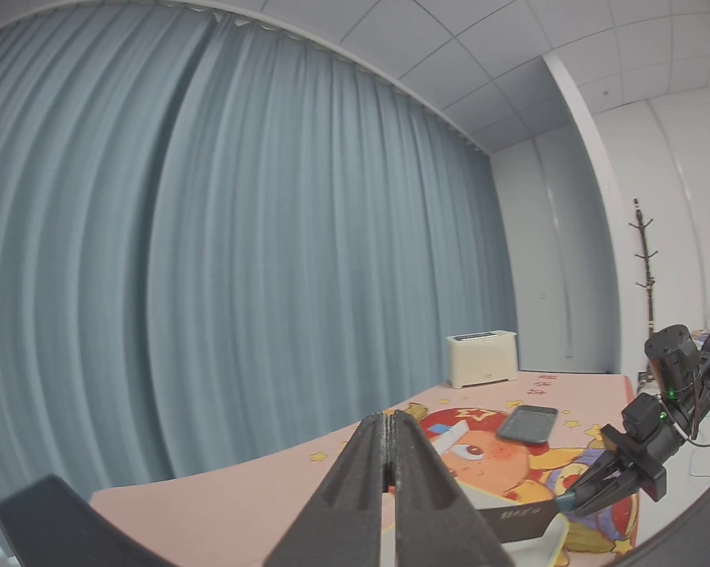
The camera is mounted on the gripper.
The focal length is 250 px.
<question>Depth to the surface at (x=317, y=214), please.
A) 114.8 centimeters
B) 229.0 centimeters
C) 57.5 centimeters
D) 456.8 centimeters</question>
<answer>A)</answer>
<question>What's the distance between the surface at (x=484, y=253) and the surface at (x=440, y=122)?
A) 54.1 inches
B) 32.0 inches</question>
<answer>A)</answer>
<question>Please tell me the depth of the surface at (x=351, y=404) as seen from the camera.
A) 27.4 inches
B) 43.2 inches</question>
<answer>B)</answer>
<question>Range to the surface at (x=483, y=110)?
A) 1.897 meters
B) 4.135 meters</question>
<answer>A)</answer>
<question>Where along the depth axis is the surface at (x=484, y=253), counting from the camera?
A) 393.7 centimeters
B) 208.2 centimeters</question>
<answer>B)</answer>
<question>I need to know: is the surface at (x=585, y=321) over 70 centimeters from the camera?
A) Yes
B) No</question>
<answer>A)</answer>
